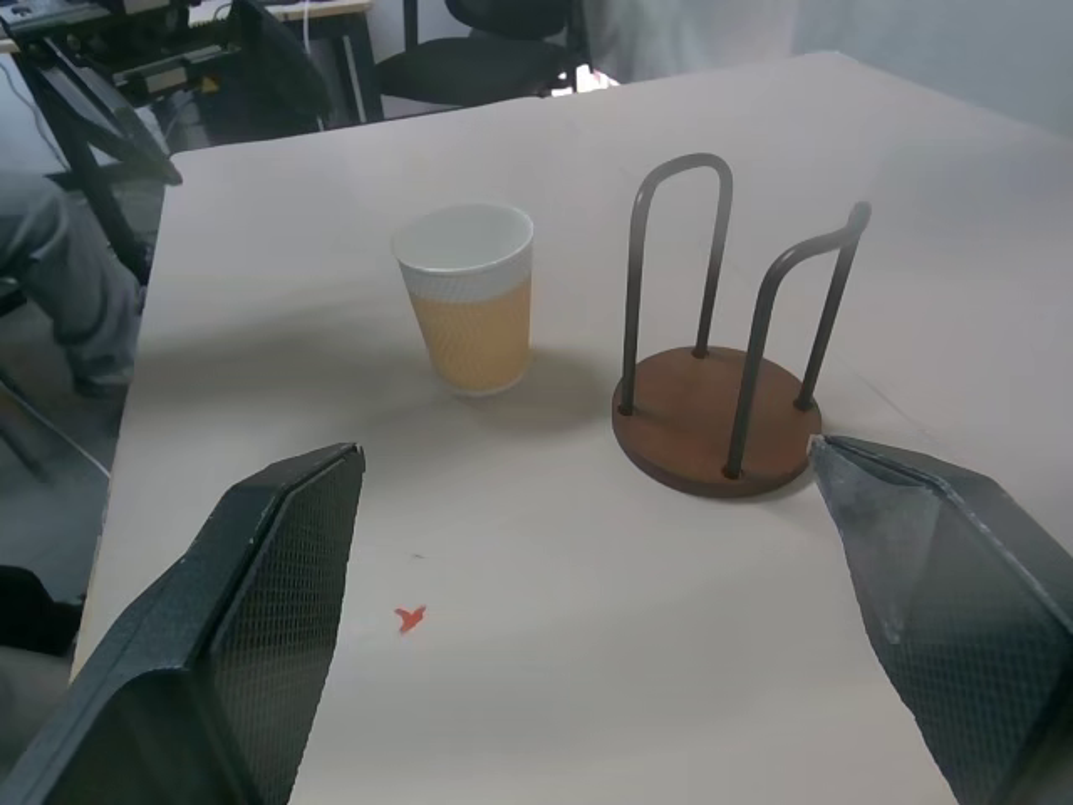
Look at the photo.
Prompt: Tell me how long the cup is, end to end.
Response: 10.1 centimetres

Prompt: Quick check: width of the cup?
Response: 5.9 centimetres

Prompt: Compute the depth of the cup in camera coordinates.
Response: 34.7 centimetres

